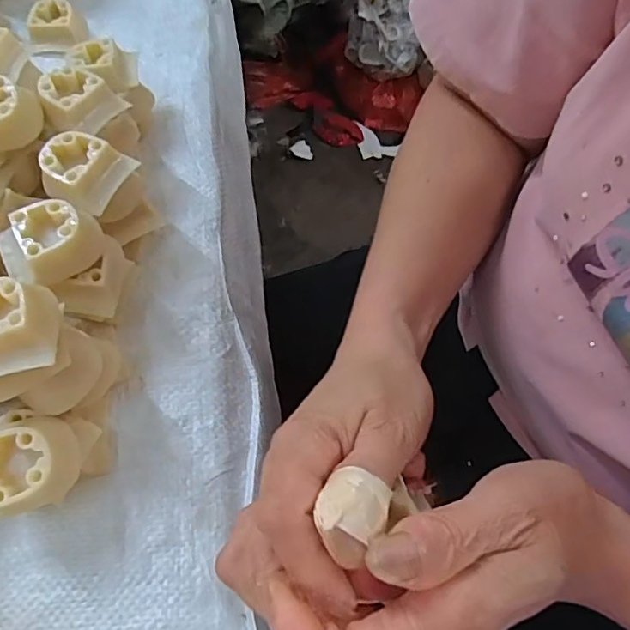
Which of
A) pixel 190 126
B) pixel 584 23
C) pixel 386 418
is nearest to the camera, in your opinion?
pixel 386 418

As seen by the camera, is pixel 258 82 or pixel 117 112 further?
pixel 258 82

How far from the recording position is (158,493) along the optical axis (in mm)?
263

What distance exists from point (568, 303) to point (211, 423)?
0.192 metres

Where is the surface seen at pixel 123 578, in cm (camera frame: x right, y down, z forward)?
(-8.7, 12.0, 24.6)

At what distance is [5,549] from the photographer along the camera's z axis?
25.2 cm

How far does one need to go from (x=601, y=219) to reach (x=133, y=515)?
249mm

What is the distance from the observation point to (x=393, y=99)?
1289 mm

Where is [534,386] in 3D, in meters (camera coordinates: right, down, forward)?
(0.117, 0.038, 0.289)

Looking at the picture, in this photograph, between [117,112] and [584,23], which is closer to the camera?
[584,23]

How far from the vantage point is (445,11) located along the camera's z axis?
0.281 metres

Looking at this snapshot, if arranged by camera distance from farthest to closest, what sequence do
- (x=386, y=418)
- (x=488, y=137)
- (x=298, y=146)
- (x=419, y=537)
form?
(x=298, y=146) → (x=488, y=137) → (x=386, y=418) → (x=419, y=537)

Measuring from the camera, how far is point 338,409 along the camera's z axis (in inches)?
7.98

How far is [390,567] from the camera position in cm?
15.5

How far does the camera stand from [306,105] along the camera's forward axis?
1.347 meters

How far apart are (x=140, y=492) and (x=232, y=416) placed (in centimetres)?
5.7

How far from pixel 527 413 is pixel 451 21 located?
217 millimetres

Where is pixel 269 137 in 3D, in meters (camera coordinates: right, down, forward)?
(-0.110, -0.425, 1.295)

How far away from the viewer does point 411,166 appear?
0.983 feet

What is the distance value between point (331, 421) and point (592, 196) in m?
0.146

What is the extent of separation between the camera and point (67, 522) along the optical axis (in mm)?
257

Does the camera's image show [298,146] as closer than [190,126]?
No

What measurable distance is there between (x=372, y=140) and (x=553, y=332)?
44.16 inches
